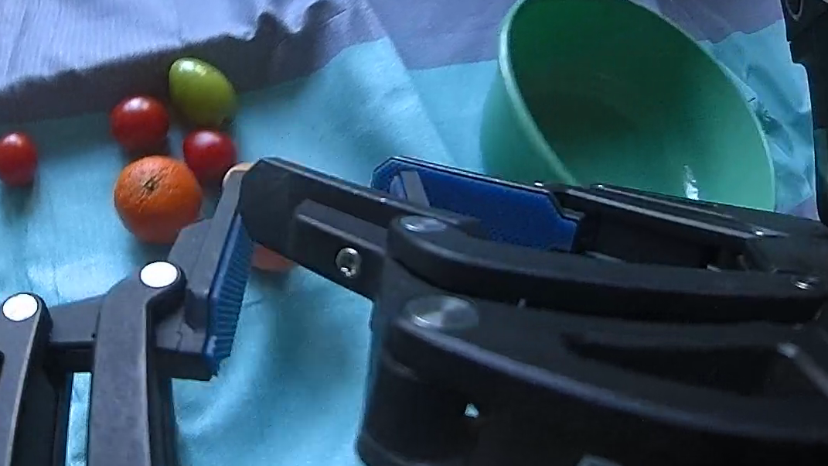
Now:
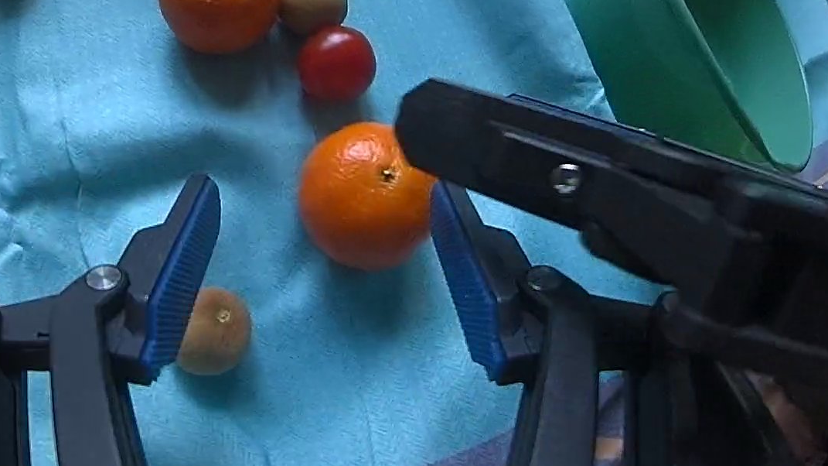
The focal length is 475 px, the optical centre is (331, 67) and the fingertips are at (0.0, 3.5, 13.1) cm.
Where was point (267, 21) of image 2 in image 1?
[188, 219]
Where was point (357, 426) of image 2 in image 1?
out of view
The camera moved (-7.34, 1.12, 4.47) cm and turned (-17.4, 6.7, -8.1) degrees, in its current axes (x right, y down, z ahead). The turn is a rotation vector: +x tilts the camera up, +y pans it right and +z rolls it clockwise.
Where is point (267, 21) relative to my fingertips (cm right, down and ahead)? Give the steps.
In image 1: (188, 219)
Lens distortion: too large to triangulate
Depth by eye: about 16.0 cm
Right of the camera = (x - centre x) * depth / focal length = (267 - 331) * 16.0 / 475 = -2.2 cm
Down from the camera = (y - centre y) * depth / focal length = (21 - 67) * 16.0 / 475 = -1.5 cm
From the fingertips = (right, down, depth) - fingertips = (-2.2, -1.5, 16.0) - (0.0, 3.5, 13.1) = (-2.2, -5.0, 2.9) cm
If I closed now, would that point be between the fingertips? no
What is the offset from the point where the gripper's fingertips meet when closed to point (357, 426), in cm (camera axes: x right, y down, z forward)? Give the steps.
In image 1: out of view, so can't triangulate
Depth by eye: about 12.3 cm
Right of the camera: about 0.9 cm
Down from the camera: about 11.8 cm
From the fingertips = (right, down, depth) - fingertips = (0.9, 11.8, 12.3) - (0.0, 3.5, 13.1) = (0.9, 8.3, -0.8) cm
If I closed now, would that point be between the fingertips? no
